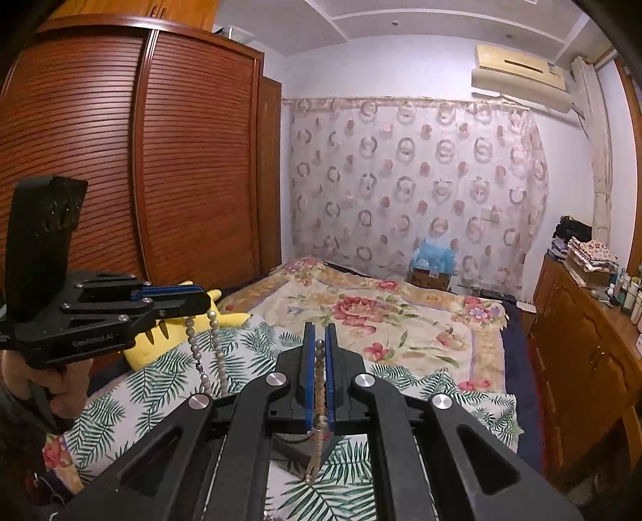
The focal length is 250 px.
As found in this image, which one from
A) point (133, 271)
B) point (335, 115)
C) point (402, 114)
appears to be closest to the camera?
point (133, 271)

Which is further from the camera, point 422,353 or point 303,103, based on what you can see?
point 303,103

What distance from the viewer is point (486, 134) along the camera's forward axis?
1368mm

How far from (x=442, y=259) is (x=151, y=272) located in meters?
1.968

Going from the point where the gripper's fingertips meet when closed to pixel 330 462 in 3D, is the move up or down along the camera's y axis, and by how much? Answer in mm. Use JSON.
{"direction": "down", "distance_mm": 243}

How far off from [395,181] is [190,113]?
5.238 feet

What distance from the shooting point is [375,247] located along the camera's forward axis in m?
2.158

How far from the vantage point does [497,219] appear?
5.054ft

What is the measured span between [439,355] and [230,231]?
1.186 m

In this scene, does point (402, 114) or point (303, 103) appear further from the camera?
point (303, 103)

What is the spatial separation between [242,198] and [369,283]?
0.893 meters

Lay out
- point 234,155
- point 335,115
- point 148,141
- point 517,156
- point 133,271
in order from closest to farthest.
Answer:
point 148,141 < point 133,271 < point 234,155 < point 517,156 < point 335,115

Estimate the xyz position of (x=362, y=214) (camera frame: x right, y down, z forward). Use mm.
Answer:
(371, -495, 2107)

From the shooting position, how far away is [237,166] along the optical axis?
1.206 meters

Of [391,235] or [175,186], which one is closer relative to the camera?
[175,186]

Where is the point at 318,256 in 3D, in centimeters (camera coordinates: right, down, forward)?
(-1.3, -14.4, 247.4)

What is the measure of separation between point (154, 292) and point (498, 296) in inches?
86.15

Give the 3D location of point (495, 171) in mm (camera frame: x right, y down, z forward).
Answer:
(1351, -762, 1434)

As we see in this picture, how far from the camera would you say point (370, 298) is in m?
1.304

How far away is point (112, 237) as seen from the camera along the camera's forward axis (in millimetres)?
719

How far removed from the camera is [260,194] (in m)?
1.408

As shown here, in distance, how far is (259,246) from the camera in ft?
4.978

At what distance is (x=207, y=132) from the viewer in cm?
96.6

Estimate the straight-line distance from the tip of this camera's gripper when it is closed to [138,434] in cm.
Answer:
42.3

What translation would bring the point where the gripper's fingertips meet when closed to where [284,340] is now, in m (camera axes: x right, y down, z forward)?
(-0.136, 0.228, 0.780)

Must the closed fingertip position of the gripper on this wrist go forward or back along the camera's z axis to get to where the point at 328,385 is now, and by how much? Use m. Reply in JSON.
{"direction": "back", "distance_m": 0.050}

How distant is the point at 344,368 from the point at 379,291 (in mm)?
1324
